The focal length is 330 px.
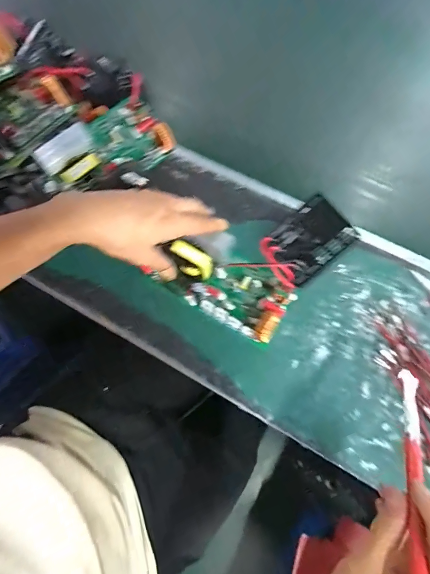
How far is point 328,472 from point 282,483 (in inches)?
5.99

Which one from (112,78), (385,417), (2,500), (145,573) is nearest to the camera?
(2,500)

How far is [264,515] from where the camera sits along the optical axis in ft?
3.33

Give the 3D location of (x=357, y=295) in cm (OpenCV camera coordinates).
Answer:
(18.5, 1.0, 42.6)

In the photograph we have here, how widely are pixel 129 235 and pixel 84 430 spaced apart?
0.32 m

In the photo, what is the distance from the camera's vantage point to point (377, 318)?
16.24 inches

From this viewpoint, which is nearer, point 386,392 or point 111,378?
point 386,392

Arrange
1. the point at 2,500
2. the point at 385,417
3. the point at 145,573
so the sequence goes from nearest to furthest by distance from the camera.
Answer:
the point at 2,500
the point at 385,417
the point at 145,573

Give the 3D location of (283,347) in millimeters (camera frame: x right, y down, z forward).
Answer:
(85, 75, 408)

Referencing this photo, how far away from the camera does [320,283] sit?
1.417 ft

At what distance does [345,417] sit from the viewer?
1.245 feet

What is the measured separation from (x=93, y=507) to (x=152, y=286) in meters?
0.27

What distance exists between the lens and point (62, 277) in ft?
1.46

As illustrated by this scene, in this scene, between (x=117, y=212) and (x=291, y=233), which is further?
(x=291, y=233)

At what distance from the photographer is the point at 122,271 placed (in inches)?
17.56

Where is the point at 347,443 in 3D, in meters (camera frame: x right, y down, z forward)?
(0.150, 0.177, 0.370)

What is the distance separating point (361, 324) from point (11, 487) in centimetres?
41.3

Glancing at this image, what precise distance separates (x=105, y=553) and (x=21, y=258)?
1.061 feet

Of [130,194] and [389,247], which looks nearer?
[130,194]

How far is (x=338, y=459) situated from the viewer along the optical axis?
365 millimetres

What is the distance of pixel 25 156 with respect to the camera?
1.471ft

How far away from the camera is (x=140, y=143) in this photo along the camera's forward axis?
49.7 cm

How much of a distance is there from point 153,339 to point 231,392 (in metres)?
0.12
